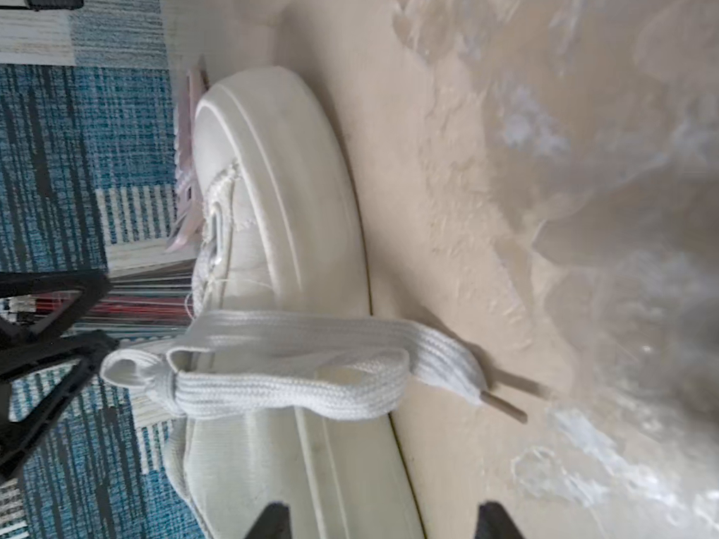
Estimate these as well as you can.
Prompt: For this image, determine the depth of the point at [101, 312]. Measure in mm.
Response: About 499 millimeters

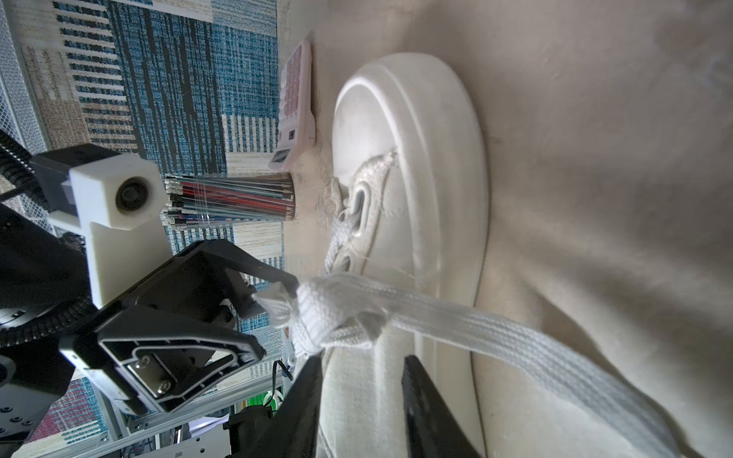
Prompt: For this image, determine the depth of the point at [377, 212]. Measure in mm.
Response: About 112 millimeters

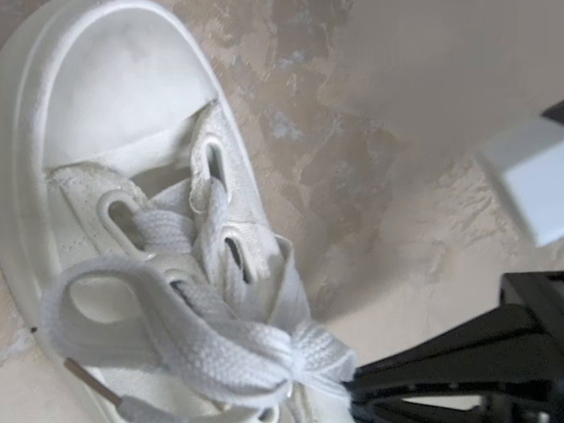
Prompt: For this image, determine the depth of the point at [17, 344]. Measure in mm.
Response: About 152 millimeters

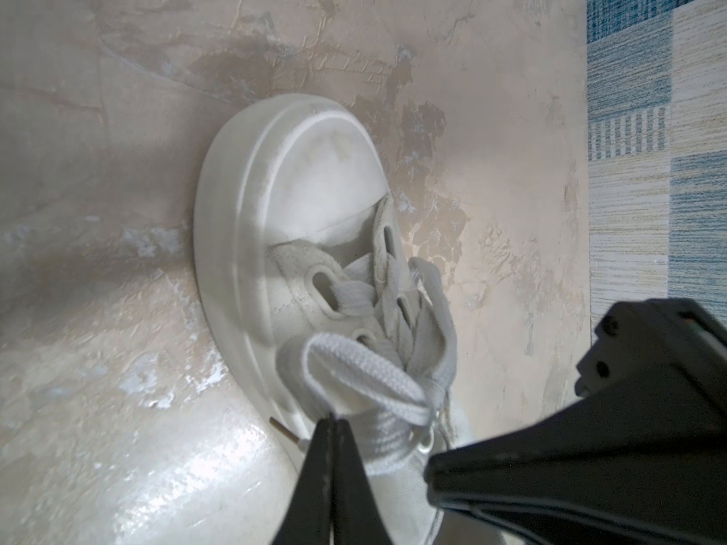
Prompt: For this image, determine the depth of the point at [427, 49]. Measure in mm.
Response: About 242 millimeters

